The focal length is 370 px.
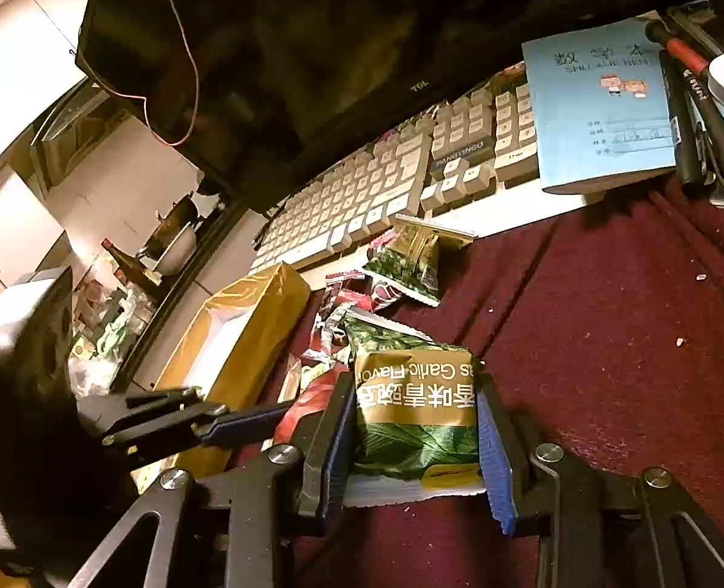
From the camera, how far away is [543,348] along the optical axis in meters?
0.142

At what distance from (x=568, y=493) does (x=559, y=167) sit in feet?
0.512

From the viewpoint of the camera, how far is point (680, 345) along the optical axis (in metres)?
0.095

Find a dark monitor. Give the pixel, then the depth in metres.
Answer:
[342,21], 0.277 metres

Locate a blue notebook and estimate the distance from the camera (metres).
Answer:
(597, 112), 0.160 metres

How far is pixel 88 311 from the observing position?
1.229m

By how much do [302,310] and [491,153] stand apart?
21.0 centimetres

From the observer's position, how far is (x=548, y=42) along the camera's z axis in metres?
0.212

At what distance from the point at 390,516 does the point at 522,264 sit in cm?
13.9

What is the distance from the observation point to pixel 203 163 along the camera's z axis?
0.519m

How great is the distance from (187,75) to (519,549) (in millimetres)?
519

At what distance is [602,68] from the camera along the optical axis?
0.562ft

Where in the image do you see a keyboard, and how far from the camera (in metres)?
(379, 191), 0.322 metres

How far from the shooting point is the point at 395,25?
0.877 feet

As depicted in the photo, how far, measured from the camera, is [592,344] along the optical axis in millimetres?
125

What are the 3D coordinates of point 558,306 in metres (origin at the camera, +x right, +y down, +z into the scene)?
(0.086, 0.006, 0.149)

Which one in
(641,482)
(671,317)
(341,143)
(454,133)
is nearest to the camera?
(641,482)

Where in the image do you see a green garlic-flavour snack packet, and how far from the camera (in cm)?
[415,416], 9.8 cm

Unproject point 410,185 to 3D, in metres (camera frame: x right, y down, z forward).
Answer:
(0.037, -0.085, 0.284)

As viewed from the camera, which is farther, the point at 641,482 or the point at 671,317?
the point at 671,317

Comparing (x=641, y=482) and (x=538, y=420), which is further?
(x=538, y=420)
